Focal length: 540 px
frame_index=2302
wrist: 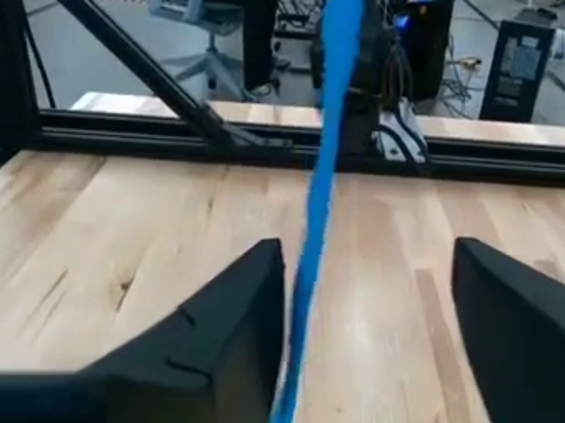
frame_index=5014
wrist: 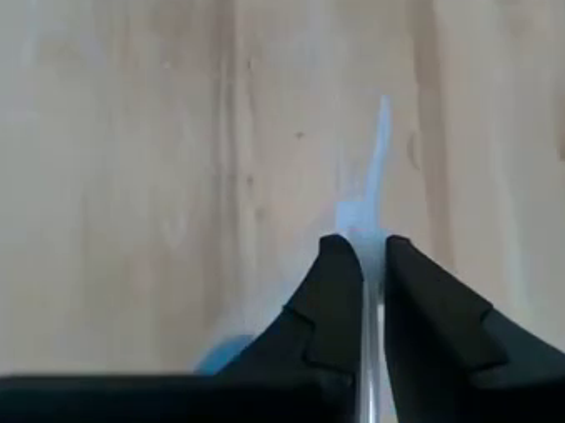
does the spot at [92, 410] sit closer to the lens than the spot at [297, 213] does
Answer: yes
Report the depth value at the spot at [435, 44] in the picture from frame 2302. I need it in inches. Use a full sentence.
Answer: Seen from the camera, the spot at [435, 44] in the picture from frame 2302 lies at a depth of 106.1 inches.
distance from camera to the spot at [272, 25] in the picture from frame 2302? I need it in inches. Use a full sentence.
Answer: The z-distance from the camera to the spot at [272, 25] in the picture from frame 2302 is 92.2 inches.
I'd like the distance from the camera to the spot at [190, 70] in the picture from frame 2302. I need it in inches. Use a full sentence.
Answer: Seen from the camera, the spot at [190, 70] in the picture from frame 2302 lies at a depth of 109.7 inches.
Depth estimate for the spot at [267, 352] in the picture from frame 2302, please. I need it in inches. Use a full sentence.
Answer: The depth of the spot at [267, 352] in the picture from frame 2302 is 3.6 inches.
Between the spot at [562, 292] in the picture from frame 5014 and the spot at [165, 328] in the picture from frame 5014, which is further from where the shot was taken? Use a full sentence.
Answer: As for the spot at [165, 328] in the picture from frame 5014 and the spot at [562, 292] in the picture from frame 5014, the farther away is the spot at [562, 292] in the picture from frame 5014.
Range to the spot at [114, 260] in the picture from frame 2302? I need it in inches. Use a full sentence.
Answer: Looking through the camera, the spot at [114, 260] in the picture from frame 2302 is about 17.4 inches away.
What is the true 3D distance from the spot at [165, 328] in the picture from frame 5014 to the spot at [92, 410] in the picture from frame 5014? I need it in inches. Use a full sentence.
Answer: The spot at [92, 410] in the picture from frame 5014 lies at a distance from the spot at [165, 328] in the picture from frame 5014 of about 7.9 inches.
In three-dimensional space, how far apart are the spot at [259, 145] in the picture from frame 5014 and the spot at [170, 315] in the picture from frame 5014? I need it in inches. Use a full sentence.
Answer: A straight line from the spot at [259, 145] in the picture from frame 5014 to the spot at [170, 315] in the picture from frame 5014 would be 3.3 inches long.
